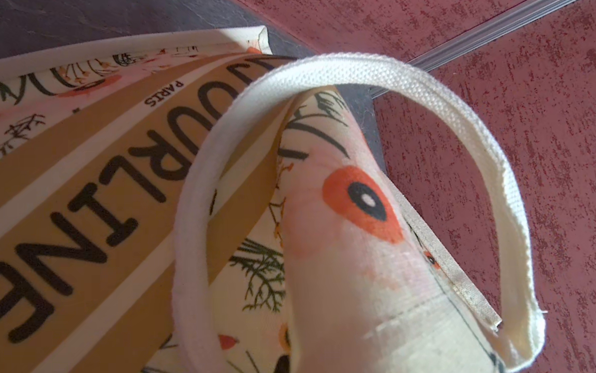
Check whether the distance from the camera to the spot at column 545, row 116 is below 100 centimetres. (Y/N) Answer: Y
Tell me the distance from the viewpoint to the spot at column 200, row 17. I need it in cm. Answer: 46.8
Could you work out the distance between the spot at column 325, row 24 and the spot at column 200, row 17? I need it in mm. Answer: 281
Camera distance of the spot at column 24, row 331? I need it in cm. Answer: 11.4
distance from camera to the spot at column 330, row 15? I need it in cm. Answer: 63.6
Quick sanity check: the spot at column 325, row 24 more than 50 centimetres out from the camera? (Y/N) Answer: Y
